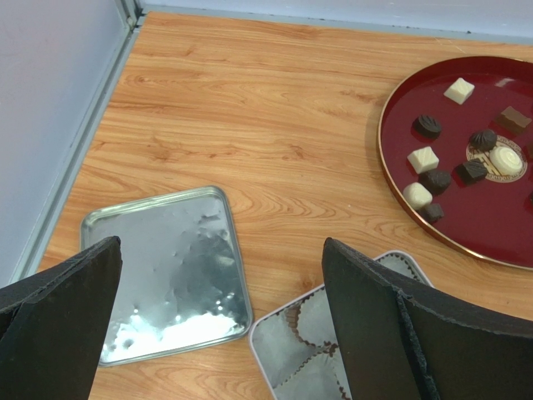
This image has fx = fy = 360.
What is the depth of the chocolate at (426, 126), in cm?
44.7
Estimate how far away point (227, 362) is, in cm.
38.1
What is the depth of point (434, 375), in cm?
7.0
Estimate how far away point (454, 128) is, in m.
0.47
